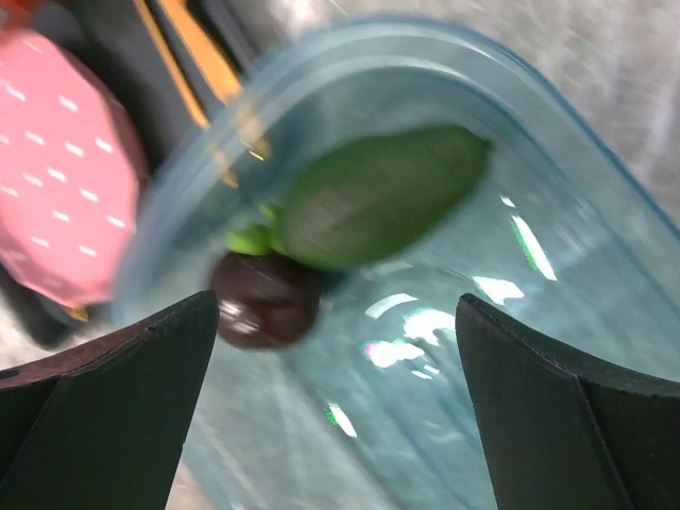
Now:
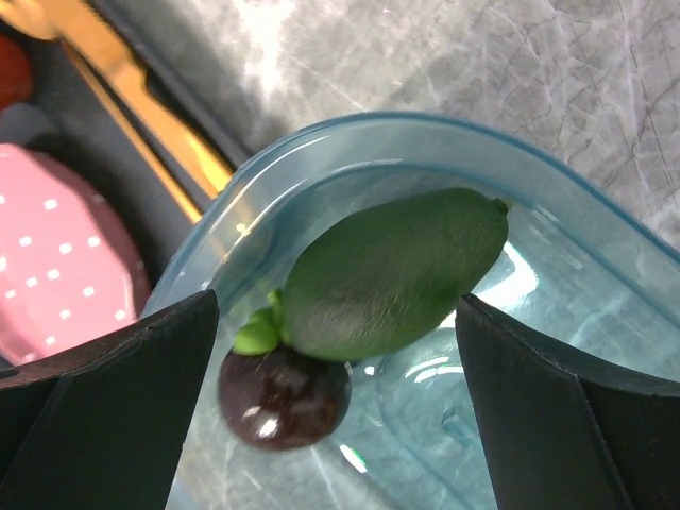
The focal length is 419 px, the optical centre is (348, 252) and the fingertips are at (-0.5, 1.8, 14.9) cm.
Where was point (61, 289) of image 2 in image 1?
[62, 191]
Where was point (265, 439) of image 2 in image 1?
[243, 335]
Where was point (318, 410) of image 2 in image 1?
[292, 319]
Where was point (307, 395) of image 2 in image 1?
[287, 300]
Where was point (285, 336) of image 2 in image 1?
[275, 245]
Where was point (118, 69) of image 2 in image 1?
out of view
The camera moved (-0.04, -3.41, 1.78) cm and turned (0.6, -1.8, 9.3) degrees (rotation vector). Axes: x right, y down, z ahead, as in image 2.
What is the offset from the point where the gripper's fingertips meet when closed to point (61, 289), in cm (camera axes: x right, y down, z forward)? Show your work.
In image 1: (62, 191)
Lens distortion: small
With the camera's turn undone = (62, 191) rotated by (-0.6, 1.8, -9.3) degrees = (76, 242)
Parallax in y = 242 − 289 = -47 px
Pixels from centre = 242 − 252 = -10 px
Depth = (focal length × move down − pixels from centre × move ahead) ÷ parallax = (419 × (-3.41) − (-10) × 1.78) ÷ (-47) = (-1428.79 − (-17.8)) ÷ (-47) = -1410.99 ÷ (-47) = 30.0 cm
Right of the camera ≈ -20.9 cm
Down from the camera ≈ 2.7 cm
From the fingertips = (right, down, depth) − fingertips = (-20.9, 2.7, 30.0) − (-0.5, 1.8, 14.9) = (-20.4, 0.9, 15.1) cm
Between the fingers? no
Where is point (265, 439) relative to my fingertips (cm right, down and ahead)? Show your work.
In image 1: (243, 335)
Lens distortion: small
With the camera's turn undone = (243, 335) rotated by (-0.6, 1.8, -9.3) degrees = (272, 354)
Parallax in y = 354 − 439 = -85 px
Pixels from centre = 354 − 252 = 102 px
Depth = (focal length × move down − pixels from centre × move ahead) ÷ parallax = (419 × (-3.41) − 102 × 1.78) ÷ (-85) = (-1428.79 − 181.56) ÷ (-85) = -1610.35 ÷ (-85) = 18.9 cm
Right of the camera = (x − centre x) × depth ÷ focal length = (265 − 348) × 18.9 ÷ 419 = -3.7 cm
Down from the camera = (y − centre y) × depth ÷ focal length = (439 − 252) × 18.9 ÷ 419 = 8.4 cm
From the fingertips = (right, down, depth) − fingertips = (-3.7, 8.4, 18.9) − (-0.5, 1.8, 14.9) = (-3.2, 6.6, 4.0) cm
Between the fingers? no
